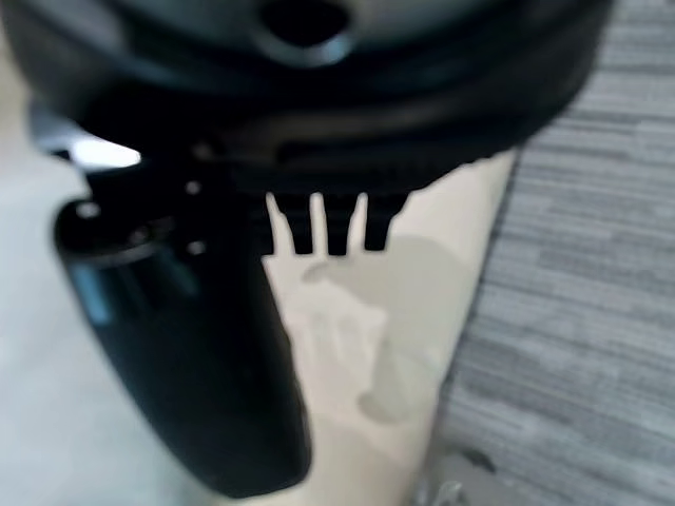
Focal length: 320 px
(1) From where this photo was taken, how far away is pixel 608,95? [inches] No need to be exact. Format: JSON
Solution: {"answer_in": 22}
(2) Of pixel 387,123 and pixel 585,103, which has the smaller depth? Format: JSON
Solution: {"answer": "pixel 387,123"}
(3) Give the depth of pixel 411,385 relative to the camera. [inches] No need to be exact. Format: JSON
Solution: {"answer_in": 9}
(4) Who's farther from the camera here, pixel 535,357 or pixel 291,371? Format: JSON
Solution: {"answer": "pixel 535,357"}
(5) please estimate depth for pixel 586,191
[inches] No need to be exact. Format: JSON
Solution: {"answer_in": 21}
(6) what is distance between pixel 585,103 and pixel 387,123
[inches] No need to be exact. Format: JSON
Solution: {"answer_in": 29}
